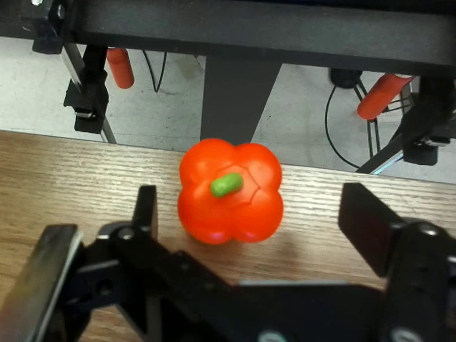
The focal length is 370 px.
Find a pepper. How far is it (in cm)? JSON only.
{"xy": [231, 203], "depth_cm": 15.3}
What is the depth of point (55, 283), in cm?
9.4
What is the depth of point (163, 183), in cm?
21.9
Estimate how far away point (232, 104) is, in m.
0.471
